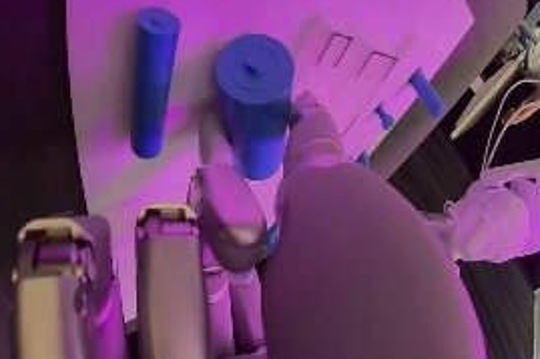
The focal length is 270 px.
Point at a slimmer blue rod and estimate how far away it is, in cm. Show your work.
Position in the image: (153, 79)
Edges: (145, 157), (160, 8)
Size in the image = sqrt((160 - 145)^2 + (157 - 8)^2) = 150 px
Physical size ≈ 4.8 cm
Distance from the camera = focal length * physical size / size in the image = 270 * 4.8 / 150 = 8.6 cm
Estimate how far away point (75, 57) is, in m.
0.071
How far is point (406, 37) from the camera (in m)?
0.191
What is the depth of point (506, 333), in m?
1.352
